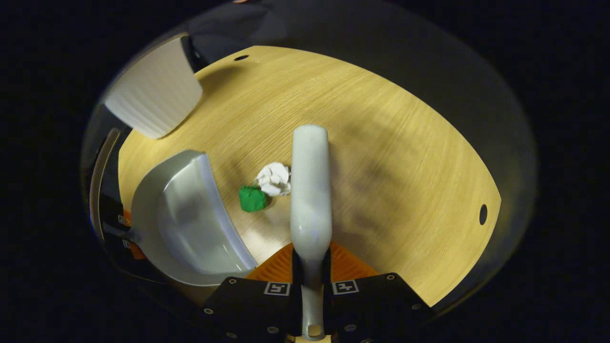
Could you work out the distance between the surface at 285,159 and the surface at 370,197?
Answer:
13.1 centimetres
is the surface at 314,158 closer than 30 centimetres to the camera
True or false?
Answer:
true
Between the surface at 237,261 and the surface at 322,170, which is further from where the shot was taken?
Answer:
the surface at 237,261
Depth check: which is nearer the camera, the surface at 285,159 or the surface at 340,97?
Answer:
the surface at 285,159
